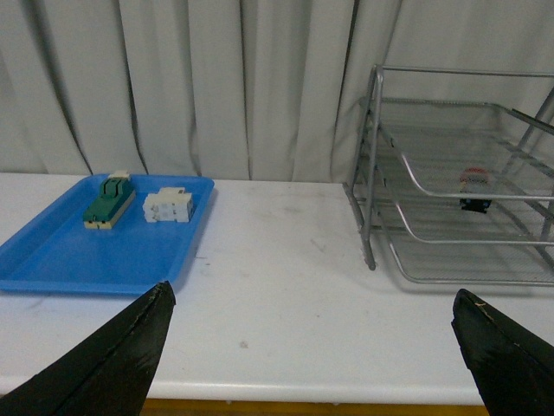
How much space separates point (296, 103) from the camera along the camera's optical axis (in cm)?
64.6

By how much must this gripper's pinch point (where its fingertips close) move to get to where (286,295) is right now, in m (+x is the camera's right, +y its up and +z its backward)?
(0.005, -0.088, -0.360)

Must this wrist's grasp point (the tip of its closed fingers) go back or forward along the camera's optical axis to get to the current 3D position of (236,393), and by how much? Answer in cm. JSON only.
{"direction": "forward", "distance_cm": 24.3}

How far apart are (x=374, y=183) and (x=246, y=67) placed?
1.000ft

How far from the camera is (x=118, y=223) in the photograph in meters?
0.60

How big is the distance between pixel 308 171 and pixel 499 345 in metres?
0.66

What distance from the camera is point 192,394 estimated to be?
344 millimetres

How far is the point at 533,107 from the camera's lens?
0.64 metres

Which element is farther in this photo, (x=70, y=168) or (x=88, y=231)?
(x=70, y=168)

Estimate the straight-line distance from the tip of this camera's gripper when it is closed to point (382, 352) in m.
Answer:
0.34

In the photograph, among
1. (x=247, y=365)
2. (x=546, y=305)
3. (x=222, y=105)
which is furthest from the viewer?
(x=222, y=105)

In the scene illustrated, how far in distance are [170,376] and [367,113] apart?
1.668ft

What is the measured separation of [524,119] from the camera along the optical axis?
554mm

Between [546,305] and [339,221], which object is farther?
[339,221]

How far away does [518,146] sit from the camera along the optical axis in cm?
55.4

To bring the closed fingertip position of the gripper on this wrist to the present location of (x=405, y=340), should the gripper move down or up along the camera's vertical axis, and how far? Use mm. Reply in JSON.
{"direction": "down", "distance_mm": 127}

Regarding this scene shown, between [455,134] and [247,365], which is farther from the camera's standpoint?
[455,134]

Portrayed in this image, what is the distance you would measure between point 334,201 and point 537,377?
620 millimetres

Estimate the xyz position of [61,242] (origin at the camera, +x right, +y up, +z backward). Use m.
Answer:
(-0.342, -0.046, -0.545)

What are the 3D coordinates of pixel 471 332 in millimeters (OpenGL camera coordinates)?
(51, -31, -89)

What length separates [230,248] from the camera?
1.793 ft

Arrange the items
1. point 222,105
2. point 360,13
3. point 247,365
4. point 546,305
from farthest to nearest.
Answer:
point 222,105 > point 360,13 > point 546,305 > point 247,365

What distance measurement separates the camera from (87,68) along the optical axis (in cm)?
61.5

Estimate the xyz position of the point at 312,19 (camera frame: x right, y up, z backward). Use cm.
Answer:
(5.8, 31.2, -55.4)

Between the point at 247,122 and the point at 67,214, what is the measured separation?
366 mm

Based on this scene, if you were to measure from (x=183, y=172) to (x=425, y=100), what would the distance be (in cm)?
49.4

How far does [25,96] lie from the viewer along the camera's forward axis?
62.7 cm
